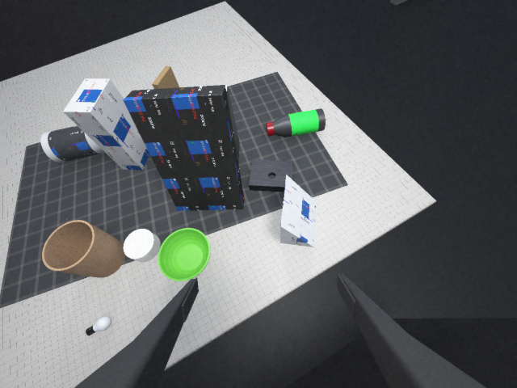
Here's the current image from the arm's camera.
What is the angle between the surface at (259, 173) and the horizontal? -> 0 degrees
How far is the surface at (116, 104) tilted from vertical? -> 0 degrees
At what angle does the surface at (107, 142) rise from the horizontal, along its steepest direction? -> 90 degrees
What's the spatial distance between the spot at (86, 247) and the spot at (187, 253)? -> 187 millimetres
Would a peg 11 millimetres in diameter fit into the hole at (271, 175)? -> yes
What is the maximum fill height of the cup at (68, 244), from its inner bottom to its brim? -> 87 millimetres
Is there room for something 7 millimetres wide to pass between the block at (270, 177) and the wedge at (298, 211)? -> yes
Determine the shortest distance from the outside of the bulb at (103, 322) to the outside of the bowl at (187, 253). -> 112 millimetres
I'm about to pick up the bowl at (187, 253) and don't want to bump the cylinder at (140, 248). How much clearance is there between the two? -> 19 millimetres
